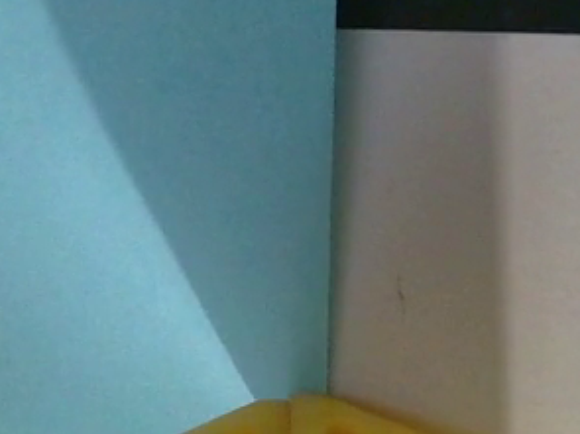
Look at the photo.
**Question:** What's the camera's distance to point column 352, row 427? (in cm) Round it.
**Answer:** roughly 8 cm

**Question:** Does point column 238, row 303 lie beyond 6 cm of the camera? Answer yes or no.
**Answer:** yes

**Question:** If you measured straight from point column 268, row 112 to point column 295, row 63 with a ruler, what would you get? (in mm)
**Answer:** roughly 7 mm

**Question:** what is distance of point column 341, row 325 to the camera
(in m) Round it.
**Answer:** roughly 0.09 m

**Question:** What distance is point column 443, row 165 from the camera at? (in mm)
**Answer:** roughly 78 mm

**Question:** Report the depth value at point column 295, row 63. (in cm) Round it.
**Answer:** roughly 9 cm

